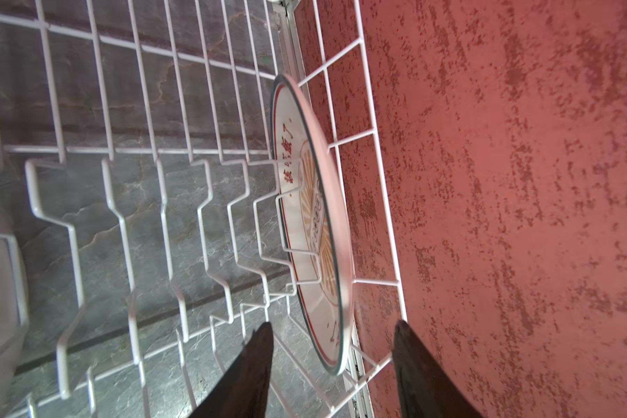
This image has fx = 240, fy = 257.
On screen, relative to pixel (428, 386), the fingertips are higher.
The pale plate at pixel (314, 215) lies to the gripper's left.
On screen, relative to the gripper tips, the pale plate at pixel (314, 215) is higher.
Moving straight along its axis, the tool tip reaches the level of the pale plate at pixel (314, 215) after 10.9 cm.
